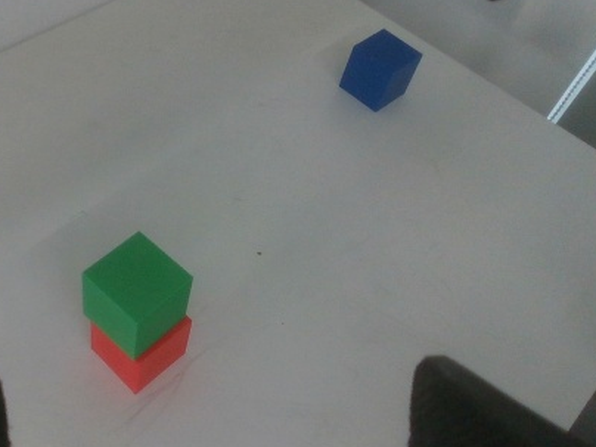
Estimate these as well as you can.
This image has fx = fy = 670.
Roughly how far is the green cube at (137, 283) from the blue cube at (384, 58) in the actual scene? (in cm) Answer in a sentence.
Taking depth into account, the green cube at (137, 283) and the blue cube at (384, 58) are 41.6 centimetres apart.

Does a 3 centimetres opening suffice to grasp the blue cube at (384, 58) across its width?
Nope

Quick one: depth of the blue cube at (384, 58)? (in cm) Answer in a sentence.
Along the camera's viewing axis, the blue cube at (384, 58) is 68.2 centimetres out.

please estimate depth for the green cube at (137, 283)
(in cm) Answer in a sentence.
The camera is separated from the green cube at (137, 283) by 40.8 centimetres.

